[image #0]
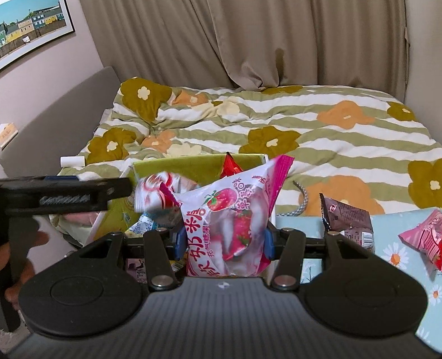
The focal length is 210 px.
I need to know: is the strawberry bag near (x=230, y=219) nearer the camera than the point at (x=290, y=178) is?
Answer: Yes
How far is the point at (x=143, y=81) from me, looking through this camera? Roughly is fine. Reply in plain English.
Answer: The estimated depth of the point at (x=143, y=81) from the camera is 102 centimetres.
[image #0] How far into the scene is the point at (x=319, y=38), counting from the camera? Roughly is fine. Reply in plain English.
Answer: The camera is separated from the point at (x=319, y=38) by 93 centimetres.
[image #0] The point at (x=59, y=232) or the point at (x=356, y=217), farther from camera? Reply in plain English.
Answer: Of the point at (x=59, y=232) and the point at (x=356, y=217), the one sitting further away is the point at (x=59, y=232).
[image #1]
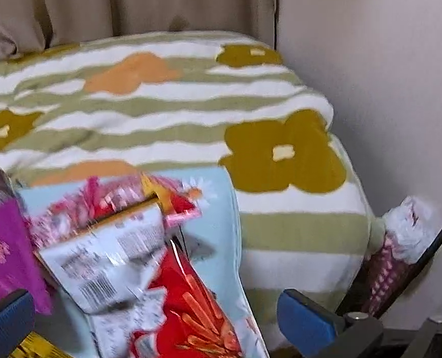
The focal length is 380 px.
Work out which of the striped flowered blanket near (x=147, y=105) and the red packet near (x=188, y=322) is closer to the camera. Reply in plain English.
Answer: Weighing the striped flowered blanket near (x=147, y=105) against the red packet near (x=188, y=322) for camera distance, the nearer is the red packet.
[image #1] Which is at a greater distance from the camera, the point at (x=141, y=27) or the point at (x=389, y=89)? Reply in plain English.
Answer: Of the point at (x=141, y=27) and the point at (x=389, y=89), the more distant from the viewpoint is the point at (x=141, y=27).
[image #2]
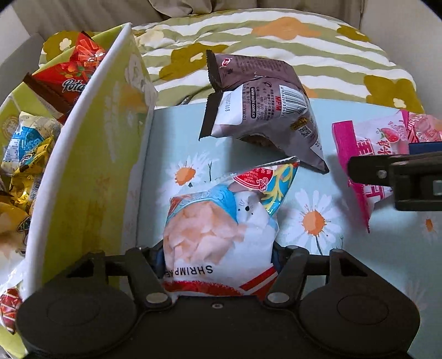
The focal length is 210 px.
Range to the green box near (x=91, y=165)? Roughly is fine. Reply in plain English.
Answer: The distance from the camera to the green box near (x=91, y=165) is 11 centimetres.
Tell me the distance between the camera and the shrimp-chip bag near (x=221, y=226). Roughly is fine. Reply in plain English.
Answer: The distance between the camera and the shrimp-chip bag near (x=221, y=226) comes out to 10 centimetres.
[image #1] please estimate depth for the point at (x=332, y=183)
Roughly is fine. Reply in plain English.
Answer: The point at (x=332, y=183) sits 70 centimetres from the camera.
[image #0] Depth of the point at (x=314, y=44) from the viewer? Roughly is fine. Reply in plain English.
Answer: The image puts the point at (x=314, y=44) at a depth of 94 centimetres.
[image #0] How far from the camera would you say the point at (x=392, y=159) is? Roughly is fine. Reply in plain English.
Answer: The distance between the lens and the point at (x=392, y=159) is 57 centimetres.
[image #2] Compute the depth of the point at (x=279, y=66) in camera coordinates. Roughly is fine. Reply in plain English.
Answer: The image puts the point at (x=279, y=66) at a depth of 15 centimetres.
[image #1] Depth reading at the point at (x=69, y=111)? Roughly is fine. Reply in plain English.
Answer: The distance between the lens and the point at (x=69, y=111) is 87 centimetres.
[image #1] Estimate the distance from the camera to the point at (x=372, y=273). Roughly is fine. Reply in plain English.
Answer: Relative to the camera, the point at (x=372, y=273) sits at a depth of 83 centimetres.
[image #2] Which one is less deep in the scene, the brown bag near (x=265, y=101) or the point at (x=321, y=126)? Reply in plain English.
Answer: Between the brown bag near (x=265, y=101) and the point at (x=321, y=126), the one more in the foreground is the brown bag near (x=265, y=101).
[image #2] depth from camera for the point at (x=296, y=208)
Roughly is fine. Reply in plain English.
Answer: Looking through the camera, the point at (x=296, y=208) is about 17 centimetres away.
